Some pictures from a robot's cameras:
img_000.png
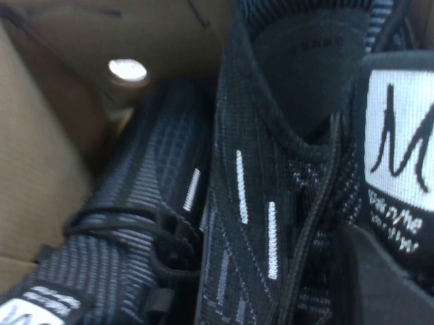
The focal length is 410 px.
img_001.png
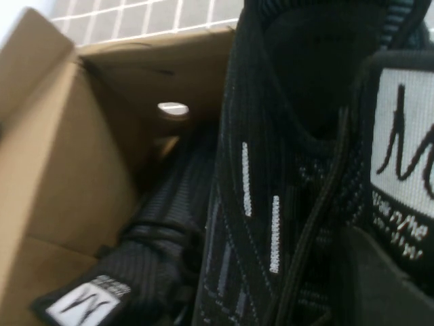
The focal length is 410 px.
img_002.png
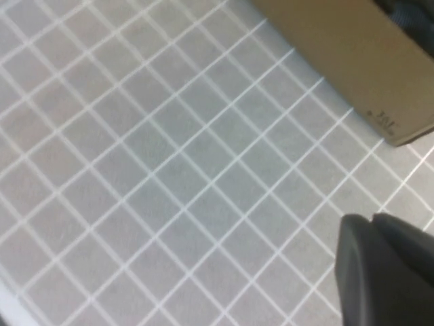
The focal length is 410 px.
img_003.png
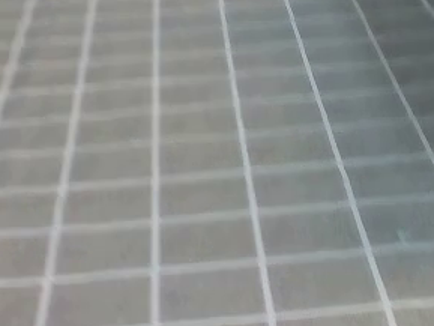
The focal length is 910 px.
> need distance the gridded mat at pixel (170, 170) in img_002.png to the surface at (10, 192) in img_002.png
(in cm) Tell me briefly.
Estimated: 15.3 centimeters.
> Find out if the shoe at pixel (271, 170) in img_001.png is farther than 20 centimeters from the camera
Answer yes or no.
No.
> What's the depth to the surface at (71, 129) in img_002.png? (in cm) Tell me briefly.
About 41.7 centimeters.
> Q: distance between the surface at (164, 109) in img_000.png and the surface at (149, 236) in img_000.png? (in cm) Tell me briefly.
About 8.0 centimeters apart.
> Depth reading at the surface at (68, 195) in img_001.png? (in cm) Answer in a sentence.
Its depth is about 27.4 centimeters.
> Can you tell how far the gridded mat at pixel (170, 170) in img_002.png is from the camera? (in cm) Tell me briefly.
Looks like 42.0 centimeters.
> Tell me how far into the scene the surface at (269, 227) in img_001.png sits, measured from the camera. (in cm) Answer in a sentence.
I'd say 12.8 centimeters.
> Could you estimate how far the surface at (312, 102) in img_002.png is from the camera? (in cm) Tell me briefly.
Roughly 46.5 centimeters.
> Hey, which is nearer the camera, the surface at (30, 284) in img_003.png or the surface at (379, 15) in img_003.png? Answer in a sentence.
The nearer one is the surface at (30, 284) in img_003.png.
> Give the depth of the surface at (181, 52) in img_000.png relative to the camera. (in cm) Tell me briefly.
Maybe 24.0 centimeters.
